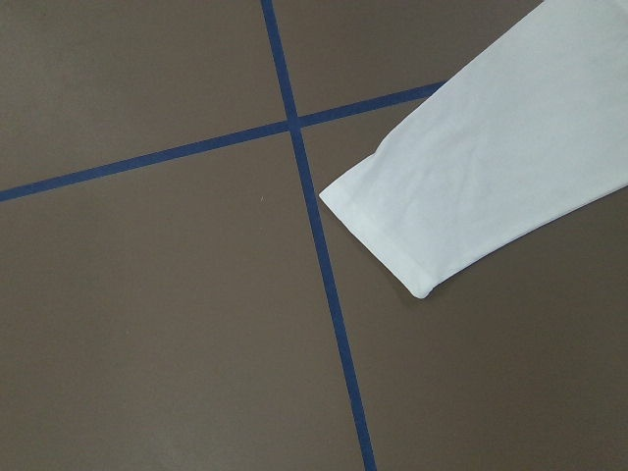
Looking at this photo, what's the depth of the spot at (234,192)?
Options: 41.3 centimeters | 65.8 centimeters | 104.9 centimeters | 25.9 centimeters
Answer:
41.3 centimeters
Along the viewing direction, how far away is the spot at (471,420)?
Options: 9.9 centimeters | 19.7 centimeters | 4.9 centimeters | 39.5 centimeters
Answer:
39.5 centimeters
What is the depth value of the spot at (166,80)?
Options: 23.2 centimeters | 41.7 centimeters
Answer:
41.7 centimeters
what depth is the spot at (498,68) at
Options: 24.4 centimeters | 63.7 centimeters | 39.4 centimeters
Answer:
39.4 centimeters
